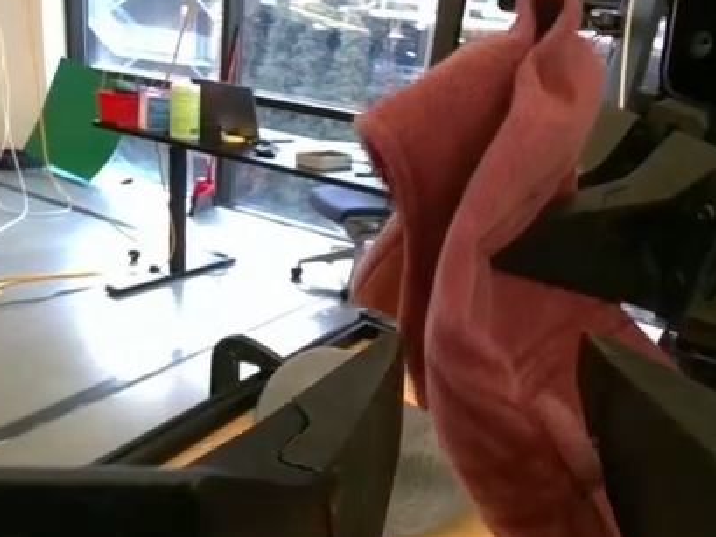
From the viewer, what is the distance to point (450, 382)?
12.6 centimetres

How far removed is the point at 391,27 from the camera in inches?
133.12

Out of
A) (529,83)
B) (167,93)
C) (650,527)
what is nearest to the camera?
(650,527)

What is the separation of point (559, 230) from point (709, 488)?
10.2cm

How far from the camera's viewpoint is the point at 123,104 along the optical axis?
247.9cm

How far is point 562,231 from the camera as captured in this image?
158 mm

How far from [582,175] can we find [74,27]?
5073 mm

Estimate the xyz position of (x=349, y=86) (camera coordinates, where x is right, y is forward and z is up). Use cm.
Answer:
(-4.3, 356.9, 114.0)

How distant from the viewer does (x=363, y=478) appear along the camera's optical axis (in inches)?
3.12

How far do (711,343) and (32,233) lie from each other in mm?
3759

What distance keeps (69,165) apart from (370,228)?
2.570 metres

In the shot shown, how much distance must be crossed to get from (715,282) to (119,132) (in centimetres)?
264.6

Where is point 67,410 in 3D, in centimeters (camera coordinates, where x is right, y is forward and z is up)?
(-91.7, 193.2, -45.2)

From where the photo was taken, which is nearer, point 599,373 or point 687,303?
point 599,373

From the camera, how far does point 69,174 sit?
173.60 inches

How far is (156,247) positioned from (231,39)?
1.513 meters

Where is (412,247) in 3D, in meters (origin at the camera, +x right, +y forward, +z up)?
(0.013, 0.136, 0.005)

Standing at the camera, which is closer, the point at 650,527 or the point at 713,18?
the point at 650,527

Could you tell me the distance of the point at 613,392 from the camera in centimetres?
9.1

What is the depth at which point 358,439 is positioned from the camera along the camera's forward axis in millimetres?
77

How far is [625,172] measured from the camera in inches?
7.42

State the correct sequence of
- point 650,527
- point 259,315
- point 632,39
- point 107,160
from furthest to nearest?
point 107,160 > point 259,315 > point 632,39 > point 650,527

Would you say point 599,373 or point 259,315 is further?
point 259,315
